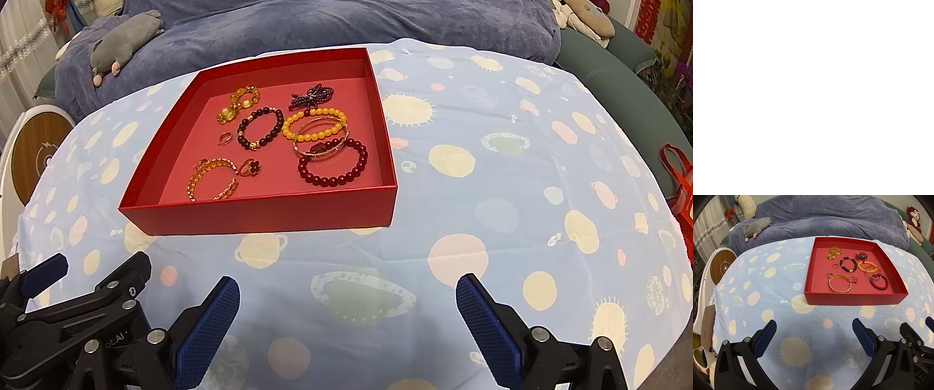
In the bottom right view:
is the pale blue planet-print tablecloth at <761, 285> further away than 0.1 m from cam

Yes

